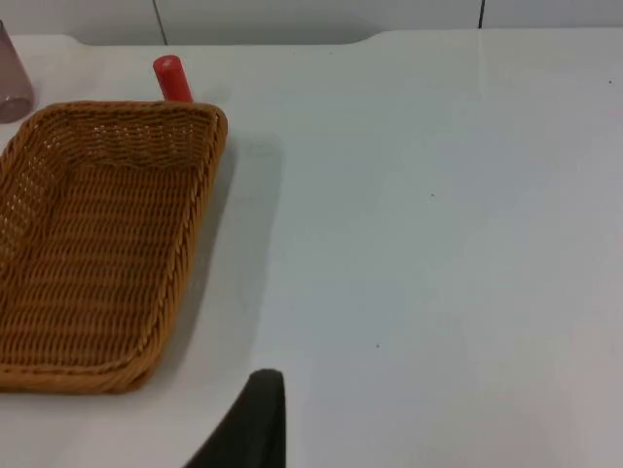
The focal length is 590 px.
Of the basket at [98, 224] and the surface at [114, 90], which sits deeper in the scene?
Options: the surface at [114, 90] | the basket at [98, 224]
the surface at [114, 90]
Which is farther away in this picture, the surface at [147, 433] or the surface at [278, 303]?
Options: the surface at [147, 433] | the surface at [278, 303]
the surface at [278, 303]
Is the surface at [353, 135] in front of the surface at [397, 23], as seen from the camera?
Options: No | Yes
Yes
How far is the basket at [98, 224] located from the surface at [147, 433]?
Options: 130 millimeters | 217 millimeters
217 millimeters
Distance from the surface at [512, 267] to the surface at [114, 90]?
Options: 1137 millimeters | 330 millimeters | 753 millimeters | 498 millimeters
498 millimeters
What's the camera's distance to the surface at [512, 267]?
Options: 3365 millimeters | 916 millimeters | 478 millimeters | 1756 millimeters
478 millimeters
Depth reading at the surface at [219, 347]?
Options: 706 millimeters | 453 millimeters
453 millimeters
